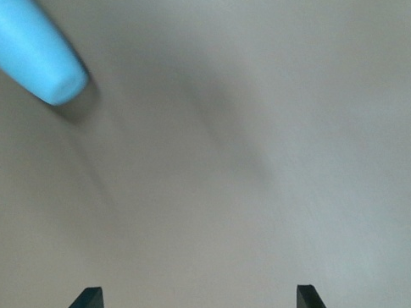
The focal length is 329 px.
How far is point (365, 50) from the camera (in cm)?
34.4
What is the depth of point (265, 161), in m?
0.370
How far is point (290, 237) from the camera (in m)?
0.376
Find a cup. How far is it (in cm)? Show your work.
Location: (22, 43)
Edge pixels: (2, 70), (49, 18)
Apparent span = √((49 − 2)² + (70 − 18)²) = 70 px
True span ≈ 7.6 cm
Distance = focal length × true span ÷ apparent span = 329 × 7.6 ÷ 70 = 35.7 cm
